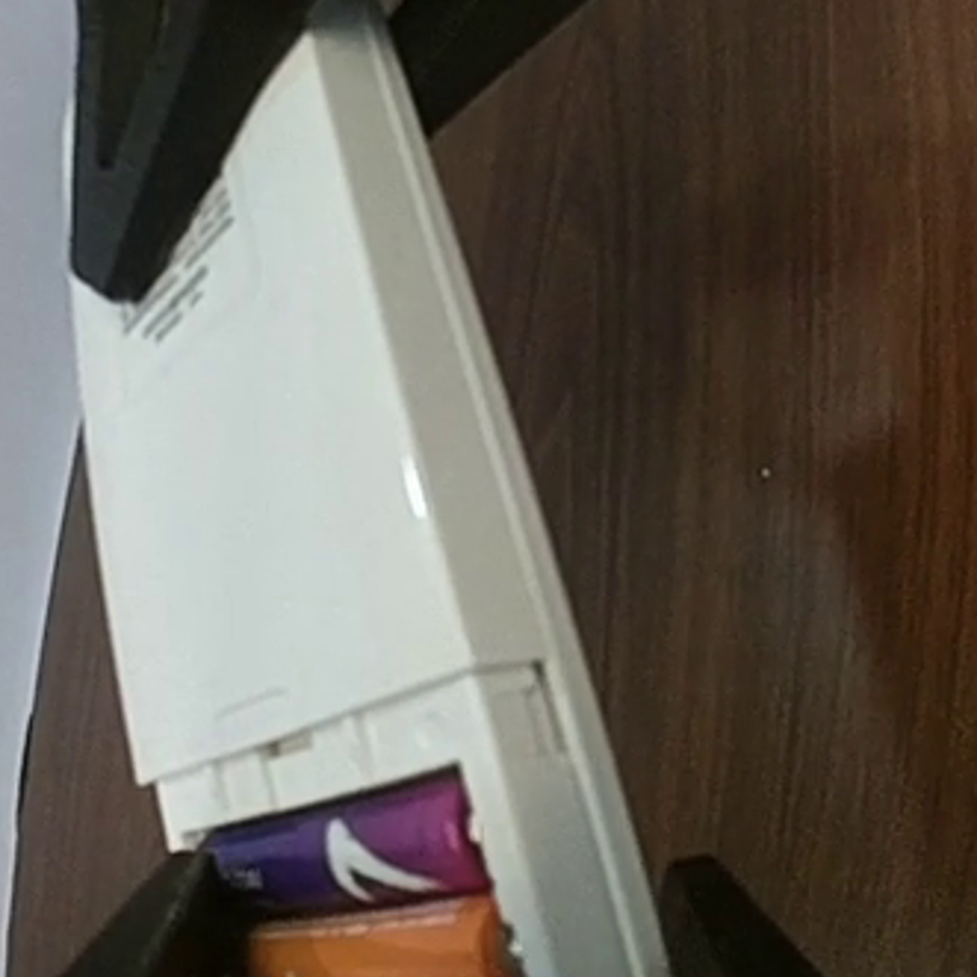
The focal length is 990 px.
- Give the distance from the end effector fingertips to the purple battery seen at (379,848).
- 20 mm
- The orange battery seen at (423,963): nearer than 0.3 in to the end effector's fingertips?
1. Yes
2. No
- 2
